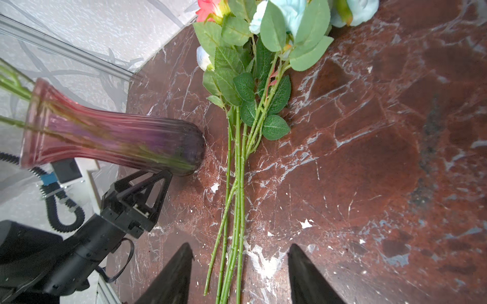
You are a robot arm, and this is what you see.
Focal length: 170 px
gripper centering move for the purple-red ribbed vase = 199 millimeters to the left, 19 millimeters up
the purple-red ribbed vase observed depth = 205 millimeters
